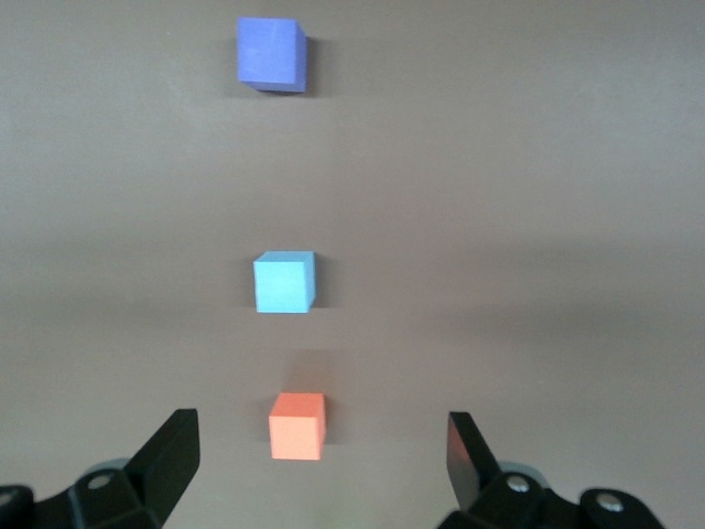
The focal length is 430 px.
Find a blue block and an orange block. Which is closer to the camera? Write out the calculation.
Blue block: pixel (284, 282), depth ≈ 48.3 cm
Orange block: pixel (297, 424), depth ≈ 53.6 cm
Depths: 48.3 < 53.6
Closer to the camera: blue block
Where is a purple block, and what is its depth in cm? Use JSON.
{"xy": [271, 52], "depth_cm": 42.6}
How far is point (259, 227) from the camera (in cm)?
53.3
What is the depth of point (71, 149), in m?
0.52
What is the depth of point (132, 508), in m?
0.10
